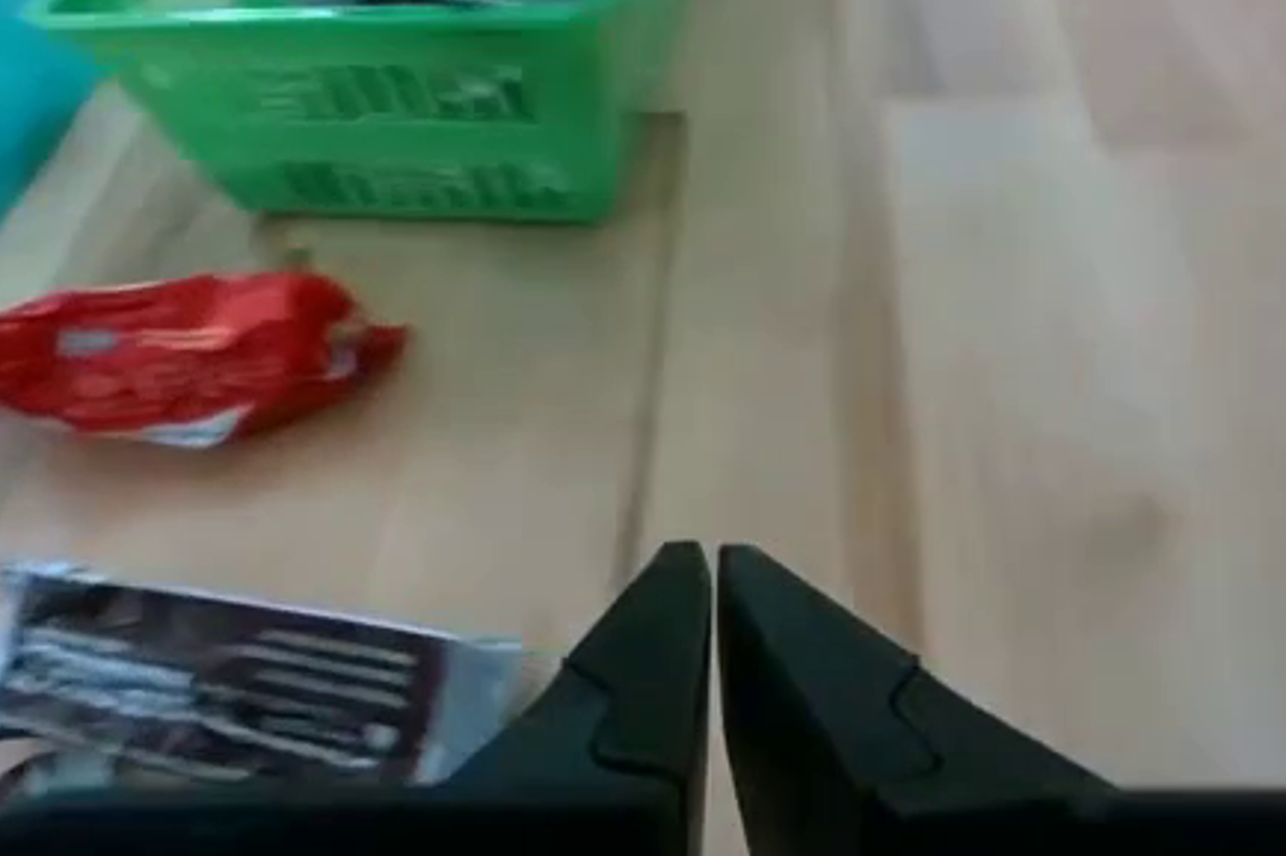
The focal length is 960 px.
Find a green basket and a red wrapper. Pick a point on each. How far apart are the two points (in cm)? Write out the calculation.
Green basket: pixel (374, 111), depth: about 17.8 cm
Red wrapper: pixel (185, 362), depth: about 17.0 cm
Offset in the image plane: about 5.7 cm
Depth offset = 17.8 - 17.0 = 0.8 cm
Straight-line distance = sqrt(offset in the image plane^2 + depth offset^2) = sqrt(5.7^2 + 0.8^2) = 5.8 cm
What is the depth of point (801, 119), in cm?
21.7
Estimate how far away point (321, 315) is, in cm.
16.9
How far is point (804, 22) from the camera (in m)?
0.242
